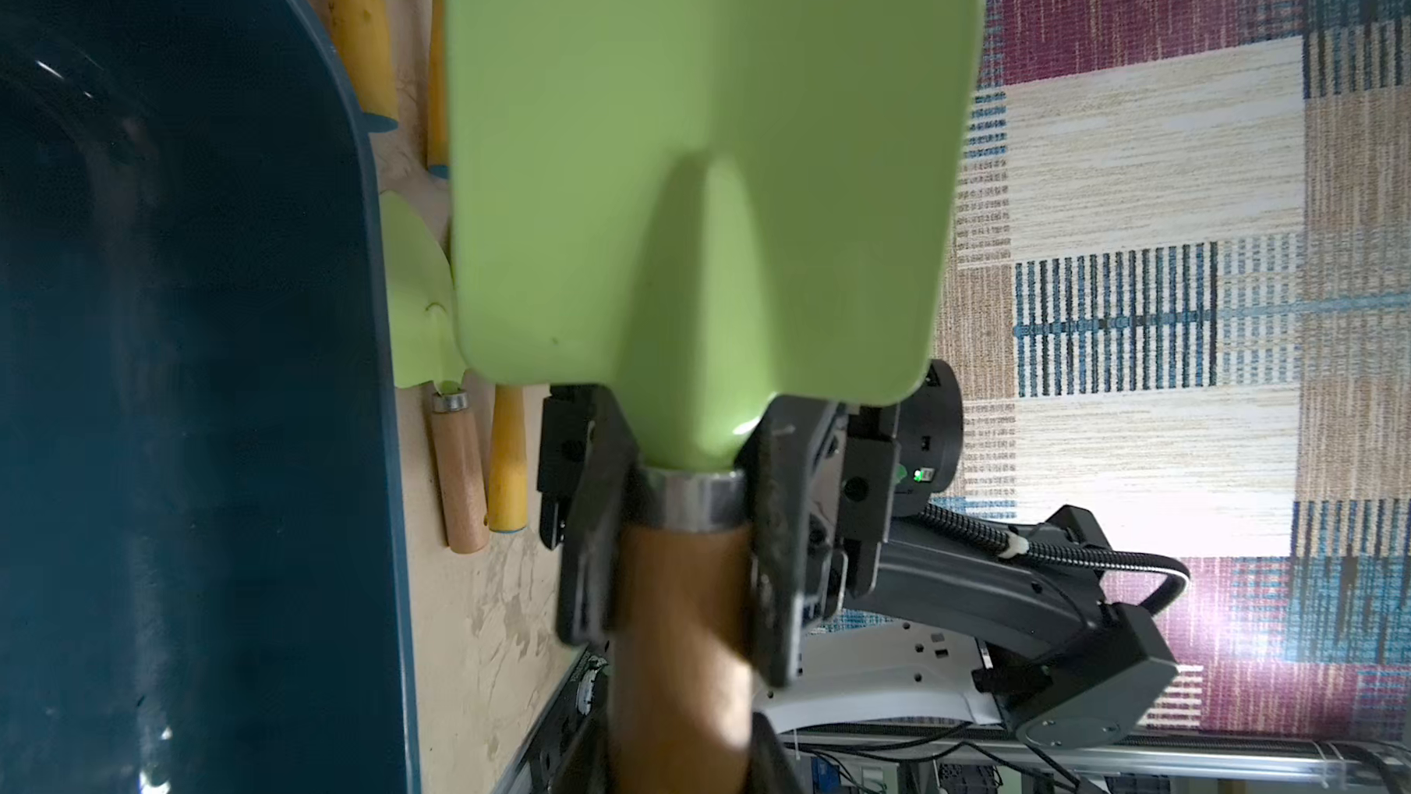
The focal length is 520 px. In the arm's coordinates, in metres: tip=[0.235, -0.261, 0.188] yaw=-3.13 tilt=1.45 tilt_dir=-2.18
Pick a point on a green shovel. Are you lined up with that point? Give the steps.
Green shovel: pixel (711, 102)
Going straight down, the gripper lands at: (3, 689)
Error right in the picture ≈ -0.069 m (measured parallel to the ground, though from here the point appears right of the landing spot)
Error up in the picture ≈ 0.053 m
Picture right, in the arm's axes = (cos(yaw), sin(yaw)) = (cos(-3.13), sin(-3.13)) = (-1.000, -0.012)
Picture up, in the arm's axes = (-sin(yaw), cos(yaw)) = (0.012, -1.000)
Move = error right × picture right + error up × picture up = -0.069 × (-1.000, -0.012) + 0.053 × (0.012, -1.000) = (0.070, -0.052) m
New position = tip + move = (0.235, -0.261) + (0.070, -0.052) = (0.305, -0.313) m
Length of the move = √(0.070² + (-0.052)²) = 0.087 m
Lined up (within 0.02 m)? 0.087 ≥ 0.02, so no
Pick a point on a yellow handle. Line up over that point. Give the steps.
Yellow handle: pixel (508, 489)
Going straight down, the gripper lands at: (3, 689)
Error right in the picture ≈ 0.165 m
Error up in the picture ≈ 0.097 m
Picture right, in the arm's axes = (cos(yaw), sin(yaw)) = (cos(-3.13), sin(-3.13)) = (-1.000, -0.012)
Picture up, in the arm's axes = (-sin(yaw), cos(yaw)) = (0.012, -1.000)
Move = error right × picture right + error up × picture up = 0.165 × (-1.000, -0.012) + 0.097 × (0.012, -1.000) = (-0.164, -0.099) m
New position = tip + move = (0.235, -0.261) + (-0.164, -0.099) = (0.071, -0.360) m
Length of the move = √((-0.164)² + (-0.099)²) = 0.192 m
Lined up already (within 0.02 m)? 0.192 ≥ 0.02, so no
